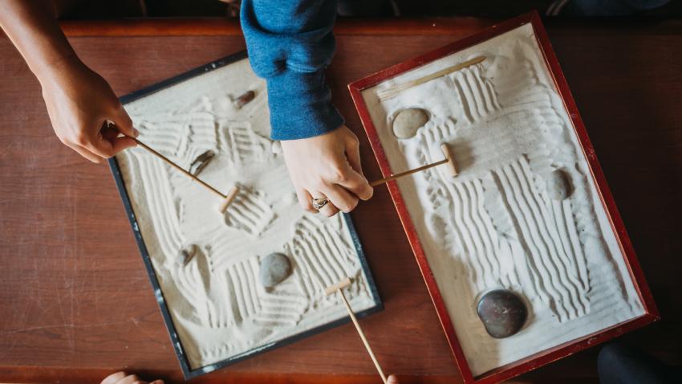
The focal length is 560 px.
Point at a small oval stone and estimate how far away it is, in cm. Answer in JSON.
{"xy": [501, 312], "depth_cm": 65.9}
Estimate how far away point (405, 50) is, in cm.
70.0
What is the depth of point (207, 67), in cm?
69.6
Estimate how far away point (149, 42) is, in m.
0.71
